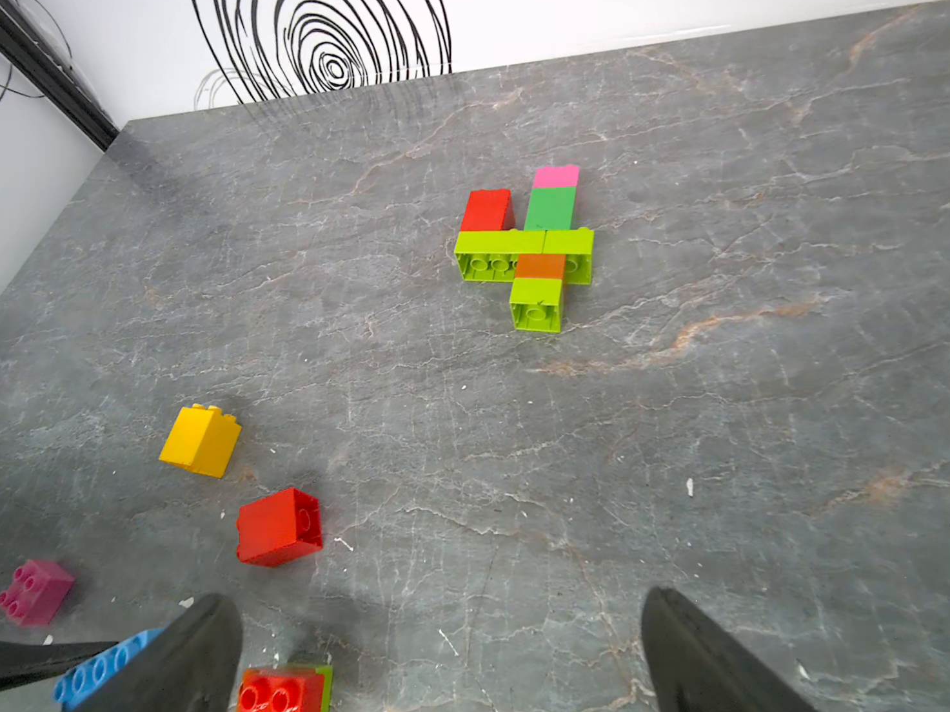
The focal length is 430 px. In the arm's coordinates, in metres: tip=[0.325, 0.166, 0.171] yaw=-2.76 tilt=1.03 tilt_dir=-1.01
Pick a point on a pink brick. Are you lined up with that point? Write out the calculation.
Pink brick: at (35, 591)
Going straight down, the gripper lands at: (529, 632)
Error right in the picture ≈ -0.341 m
Error up in the picture ≈ 0.021 m
Picture right, in the arm's axes = (cos(yaw), sin(yaw)) = (cos(-2.76), sin(-2.76)) = (-0.928, -0.372)
Picture up, in the arm's axes = (-sin(yaw), cos(yaw)) = (0.372, -0.928)
Move = error right * picture right + error up * picture up = -0.341 * (-0.928, -0.372) + 0.021 * (0.372, -0.928) = (0.324, 0.107) m
New position = tip + move = (0.325, 0.166) + (0.324, 0.107) = (0.649, 0.273) m
Distance to move = sqrt(0.324^2 + 0.107^2) = 0.341 m
Lined up (within 0.02 m)? 0.341 >= 0.02, so no
